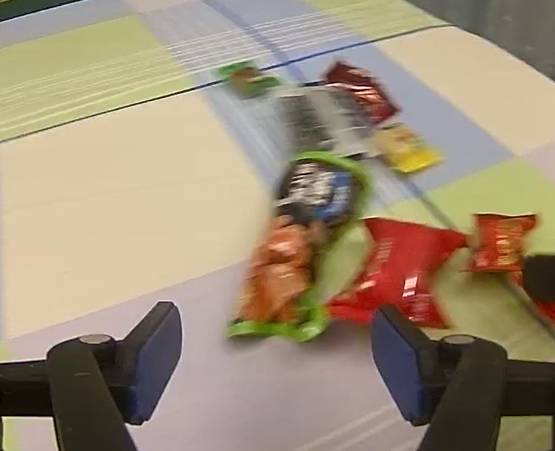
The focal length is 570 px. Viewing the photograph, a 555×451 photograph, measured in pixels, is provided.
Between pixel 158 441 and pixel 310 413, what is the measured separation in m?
0.056

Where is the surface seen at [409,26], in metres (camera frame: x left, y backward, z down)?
(-0.114, -0.456, -0.170)

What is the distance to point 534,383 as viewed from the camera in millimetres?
89

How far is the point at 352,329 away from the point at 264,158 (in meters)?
0.130

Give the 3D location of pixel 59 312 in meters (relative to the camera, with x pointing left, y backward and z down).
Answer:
(0.098, -0.240, 0.040)

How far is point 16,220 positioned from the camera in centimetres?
28.7

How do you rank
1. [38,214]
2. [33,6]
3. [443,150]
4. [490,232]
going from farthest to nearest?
[33,6] → [443,150] → [38,214] → [490,232]

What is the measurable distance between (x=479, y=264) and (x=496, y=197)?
6.4 cm

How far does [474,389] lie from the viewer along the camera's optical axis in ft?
0.270

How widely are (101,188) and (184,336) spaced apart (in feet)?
0.382

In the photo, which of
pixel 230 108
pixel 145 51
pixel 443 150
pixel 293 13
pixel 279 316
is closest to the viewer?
pixel 279 316

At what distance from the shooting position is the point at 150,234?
0.278 meters

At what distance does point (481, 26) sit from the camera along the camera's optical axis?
43.59 inches

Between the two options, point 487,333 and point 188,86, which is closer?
point 487,333

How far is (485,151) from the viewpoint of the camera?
319mm

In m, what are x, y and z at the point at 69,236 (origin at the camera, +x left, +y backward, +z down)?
(0.106, -0.277, 0.007)

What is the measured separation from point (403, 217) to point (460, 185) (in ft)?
0.146

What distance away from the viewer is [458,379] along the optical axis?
86 millimetres

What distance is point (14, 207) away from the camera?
0.295m

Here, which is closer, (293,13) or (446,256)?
(446,256)

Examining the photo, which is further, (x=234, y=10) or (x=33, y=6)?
(x=33, y=6)

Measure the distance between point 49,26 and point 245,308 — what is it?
0.408m

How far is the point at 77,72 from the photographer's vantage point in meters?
0.413
